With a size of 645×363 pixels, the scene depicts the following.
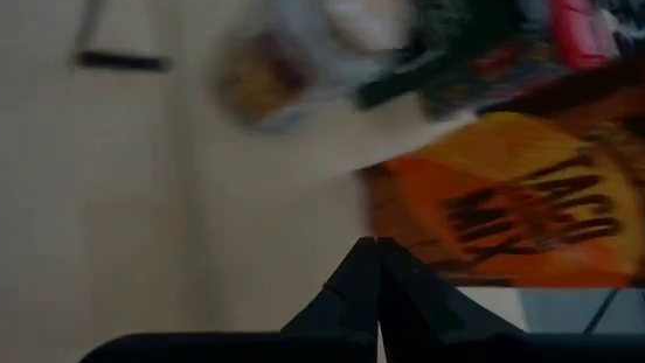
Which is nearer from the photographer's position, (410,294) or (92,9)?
(410,294)

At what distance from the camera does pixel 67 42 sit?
0.24 metres

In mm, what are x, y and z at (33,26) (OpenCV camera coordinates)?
(-174, -94, 236)

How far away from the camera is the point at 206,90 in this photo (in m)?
0.30

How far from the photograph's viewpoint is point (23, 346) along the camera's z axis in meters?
0.20

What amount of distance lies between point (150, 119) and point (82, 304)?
0.403ft

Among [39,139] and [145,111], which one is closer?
[39,139]

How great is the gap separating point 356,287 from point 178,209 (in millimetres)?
219

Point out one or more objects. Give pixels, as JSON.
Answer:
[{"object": "orange packet", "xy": [512, 208]}]

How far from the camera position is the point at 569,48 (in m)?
0.16

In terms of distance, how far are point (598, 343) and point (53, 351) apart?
0.25 meters

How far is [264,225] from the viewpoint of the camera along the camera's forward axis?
0.990 feet

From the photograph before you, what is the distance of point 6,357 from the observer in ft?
0.64

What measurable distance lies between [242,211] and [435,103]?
165mm

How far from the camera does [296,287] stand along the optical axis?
307mm

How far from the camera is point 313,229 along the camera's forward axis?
0.33 metres

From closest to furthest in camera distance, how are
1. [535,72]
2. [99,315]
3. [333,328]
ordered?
[333,328] < [535,72] < [99,315]

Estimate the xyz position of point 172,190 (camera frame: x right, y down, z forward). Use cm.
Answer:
(-10.2, 0.6, 26.4)
